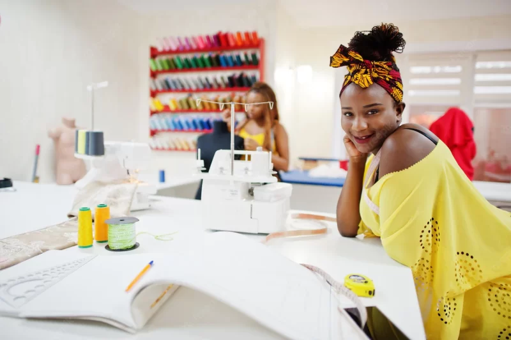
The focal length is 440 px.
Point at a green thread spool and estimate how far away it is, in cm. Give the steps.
Pixel: (121, 234)
Edge pixels: (120, 250), (122, 217)
Apparent span = √((122 - 120)² + (250 - 217)²) = 33 px
True span ≈ 8.1 cm
Depth = focal length × true span / apparent span = 440 × 8.1 / 33 = 108.0 cm
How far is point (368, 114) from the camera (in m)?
1.092
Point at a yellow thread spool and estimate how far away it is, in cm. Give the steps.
Pixel: (84, 228)
Edge pixels: (84, 208), (84, 247)
Apparent span = 247 - 208 = 39 px
True span ≈ 9.9 cm
Depth = focal length × true span / apparent span = 440 × 9.9 / 39 = 111.7 cm
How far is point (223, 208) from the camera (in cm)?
124.5
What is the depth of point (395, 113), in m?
1.113
